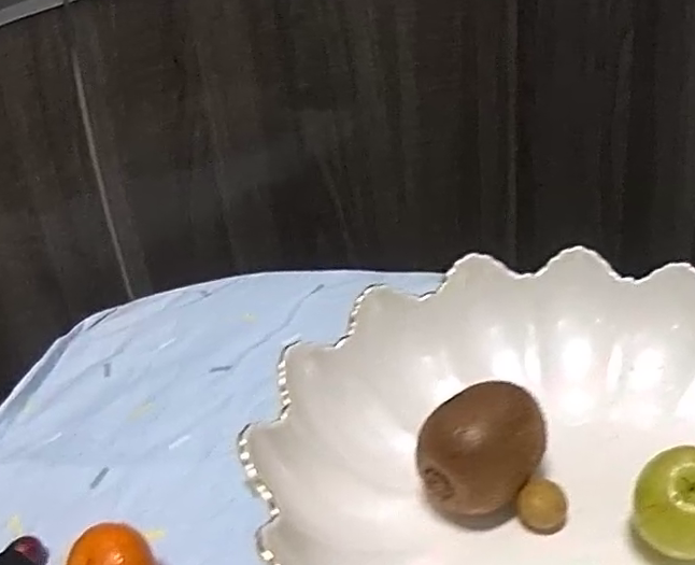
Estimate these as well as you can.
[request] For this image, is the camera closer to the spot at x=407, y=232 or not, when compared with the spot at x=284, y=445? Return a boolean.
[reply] false
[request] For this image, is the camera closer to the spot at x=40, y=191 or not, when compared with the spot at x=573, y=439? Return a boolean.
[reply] false
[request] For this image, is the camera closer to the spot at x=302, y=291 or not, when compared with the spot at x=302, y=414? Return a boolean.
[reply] false
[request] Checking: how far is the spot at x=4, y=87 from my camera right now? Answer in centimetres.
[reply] around 51.2 cm
